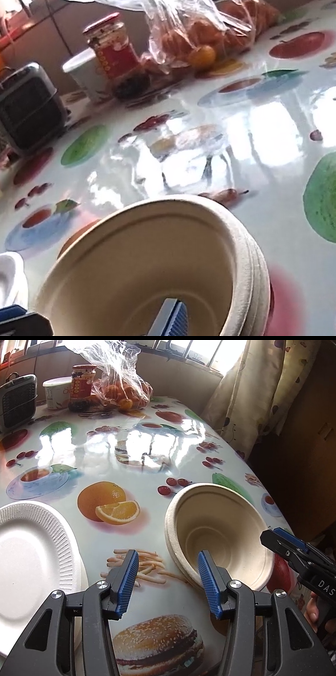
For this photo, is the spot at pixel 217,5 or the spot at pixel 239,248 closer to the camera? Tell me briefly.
The spot at pixel 239,248 sits closer.

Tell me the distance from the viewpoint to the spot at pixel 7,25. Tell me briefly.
Depth: 84.3 cm.

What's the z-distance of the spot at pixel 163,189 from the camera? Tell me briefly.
It's 31.0 cm away.

